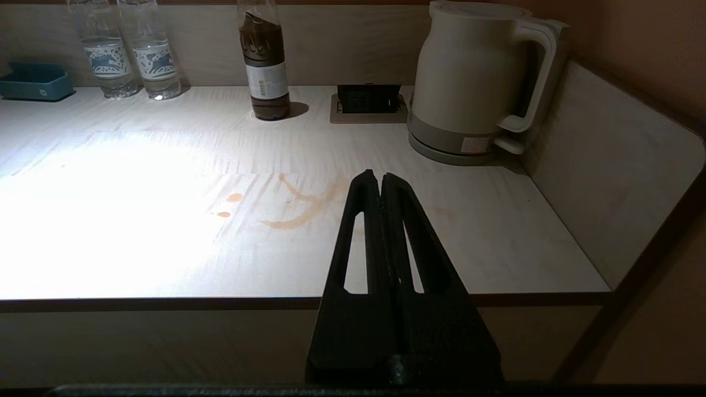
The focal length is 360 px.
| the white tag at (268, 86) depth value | 22.3in |
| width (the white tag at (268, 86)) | 2.4in |
